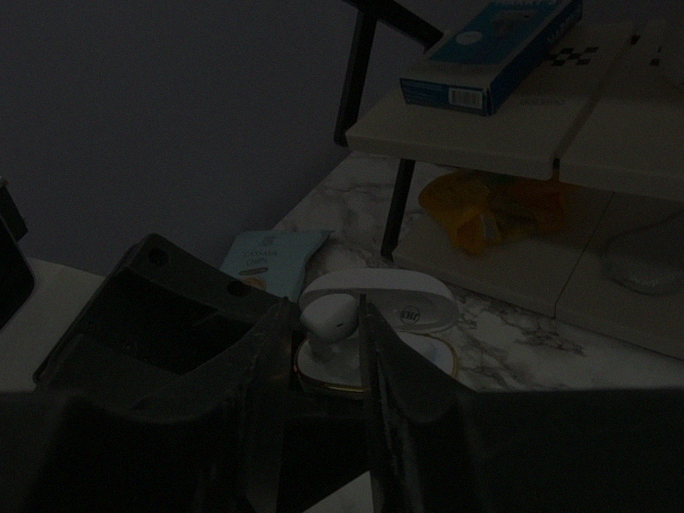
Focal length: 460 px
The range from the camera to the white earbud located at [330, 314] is 15 centimetres.
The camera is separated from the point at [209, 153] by 75 centimetres.
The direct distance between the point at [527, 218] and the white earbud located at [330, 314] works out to 49 centimetres.
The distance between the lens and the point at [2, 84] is 54 centimetres.
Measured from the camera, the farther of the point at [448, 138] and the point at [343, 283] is the point at [448, 138].
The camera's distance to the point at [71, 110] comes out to 59 centimetres.
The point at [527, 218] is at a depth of 58 centimetres.
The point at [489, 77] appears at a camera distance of 44 centimetres.
